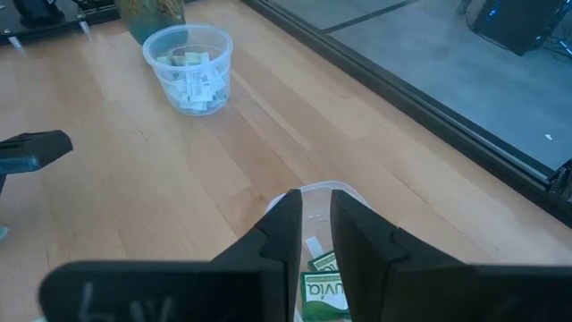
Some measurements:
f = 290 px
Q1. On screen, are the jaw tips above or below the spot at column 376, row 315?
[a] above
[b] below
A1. a

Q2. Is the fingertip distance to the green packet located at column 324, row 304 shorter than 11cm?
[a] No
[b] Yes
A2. a

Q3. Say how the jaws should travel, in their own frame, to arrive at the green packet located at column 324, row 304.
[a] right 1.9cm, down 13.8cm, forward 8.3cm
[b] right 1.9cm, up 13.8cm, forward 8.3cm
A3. a

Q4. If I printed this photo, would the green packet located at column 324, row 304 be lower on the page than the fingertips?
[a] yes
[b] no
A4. a

